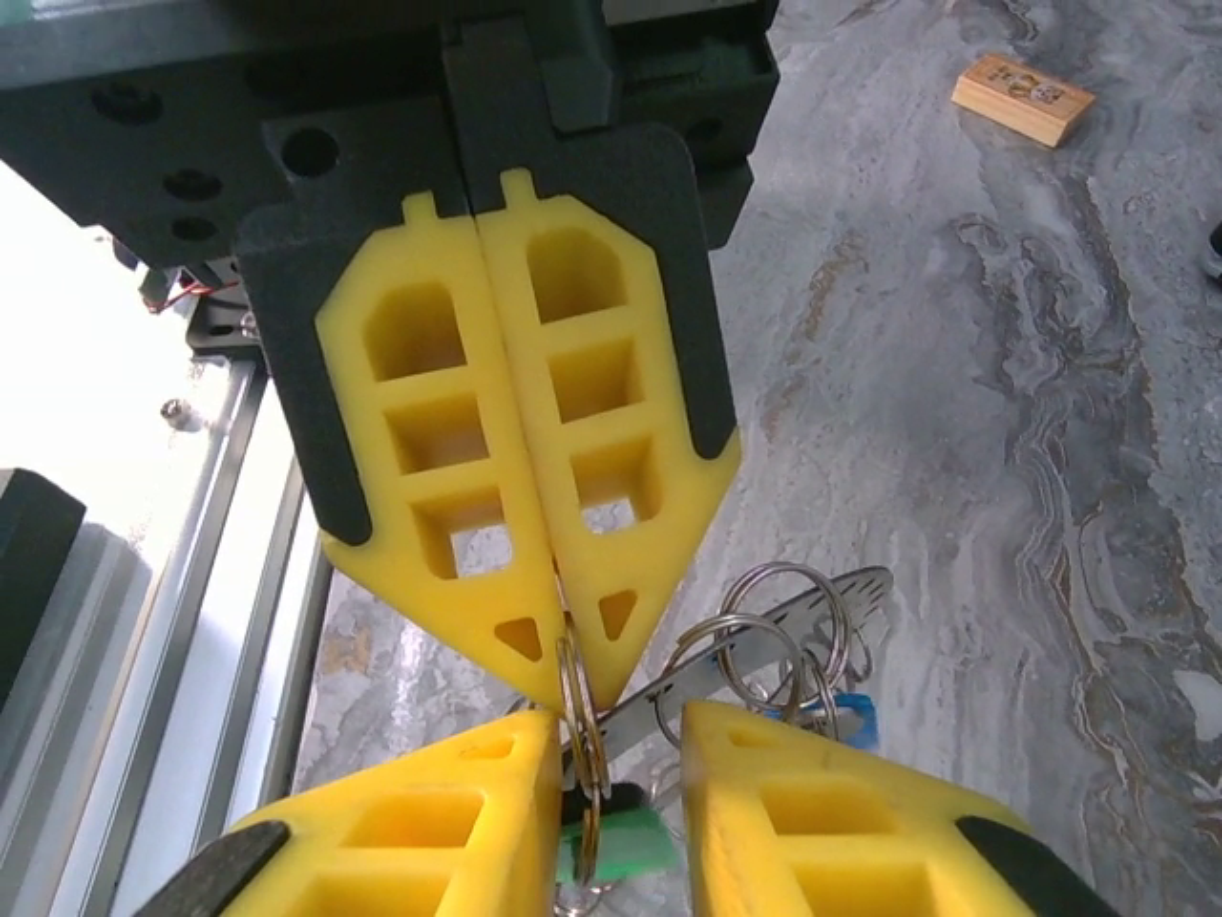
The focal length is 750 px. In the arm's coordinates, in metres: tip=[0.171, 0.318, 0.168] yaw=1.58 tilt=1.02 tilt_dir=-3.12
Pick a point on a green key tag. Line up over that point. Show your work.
Green key tag: at (625, 841)
Spot straight below the gripper: (622, 741)
Offset right in the image ~ 0.000 m
Offset up in the image ~ -0.010 m
Image right, in the arm's axes = (cos(yaw), sin(yaw)) = (cos(1.58), sin(1.58)) = (-0.009, 1.000)
Image up, in the arm's axes = (-sin(yaw), cos(yaw)) = (-1.000, -0.009)
Move = offset right * image right + offset up * image up = 0.000 * (-0.009, 1.000) + (-0.010) * (-1.000, -0.009) = (0.010, 0.000) m
Target = tip + move = (0.171, 0.318) + (0.010, 0.000) = (0.181, 0.318) m
Length of the move = sqrt(0.010**2 + 0.000**2) = 0.010 m
Lined up to begin with (within 0.02 m)? 0.010 < 0.02, so yes
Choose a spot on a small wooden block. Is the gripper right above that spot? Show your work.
Small wooden block: at (1026, 98)
Spot straight below the gripper: (622, 741)
Offset right in the image ~ 0.204 m
Offset up in the image ~ 0.329 m
Image right, in the arm's axes = (cos(yaw), sin(yaw)) = (cos(1.58), sin(1.58)) = (-0.009, 1.000)
Image up, in the arm's axes = (-sin(yaw), cos(yaw)) = (-1.000, -0.009)
Move = offset right * image right + offset up * image up = 0.204 * (-0.009, 1.000) + 0.329 * (-1.000, -0.009) = (-0.331, 0.201) m
Target = tip + move = (0.171, 0.318) + (-0.331, 0.201) = (-0.160, 0.519) m
Length of the move = sqrt((-0.331)**2 + 0.201**2) = 0.387 m
Lined up (within 0.02 m)? 0.387 >= 0.02, so no
